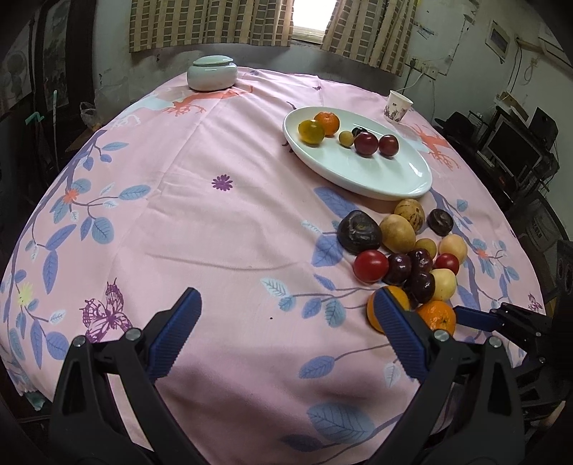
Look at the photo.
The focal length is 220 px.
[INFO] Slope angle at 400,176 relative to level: 4 degrees
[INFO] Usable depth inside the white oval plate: 1 inch
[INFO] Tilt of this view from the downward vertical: 39 degrees
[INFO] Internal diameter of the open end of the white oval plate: 10 inches
